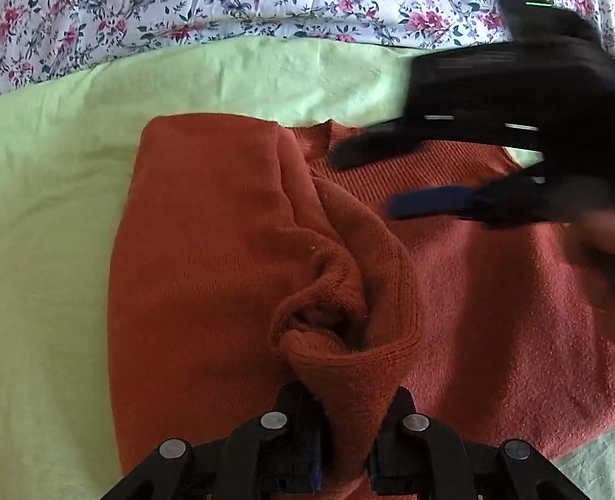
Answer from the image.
Q1. In this picture, how far from the camera is pixel (240, 436), in centimeters?
A1. 7.2

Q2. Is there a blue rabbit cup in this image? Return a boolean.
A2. false

